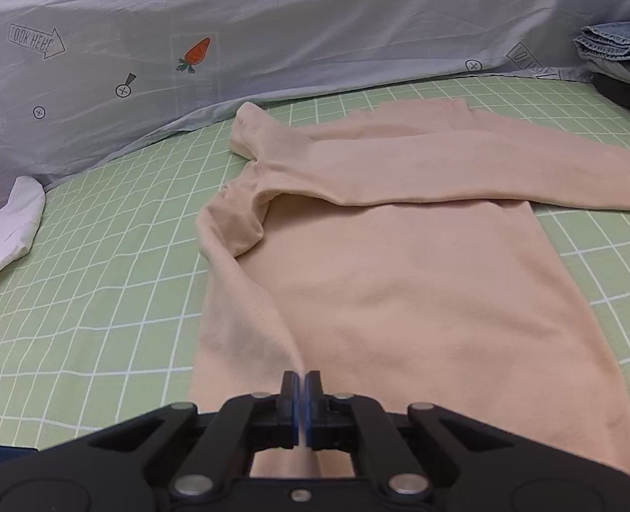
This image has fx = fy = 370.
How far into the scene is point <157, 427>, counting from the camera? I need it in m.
Approx. 0.077 m

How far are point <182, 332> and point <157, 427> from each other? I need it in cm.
Approx. 19.7 cm

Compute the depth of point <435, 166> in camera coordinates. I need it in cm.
Approx. 32.5 cm

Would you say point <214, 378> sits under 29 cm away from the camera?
Yep

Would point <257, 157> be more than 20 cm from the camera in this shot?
Yep

